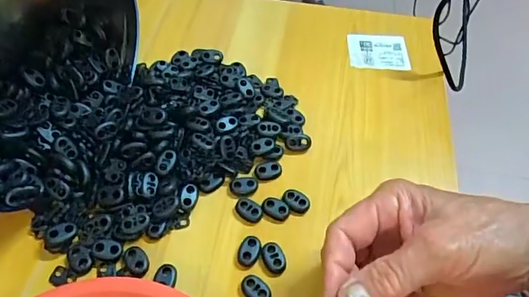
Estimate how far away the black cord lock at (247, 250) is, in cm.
31.8
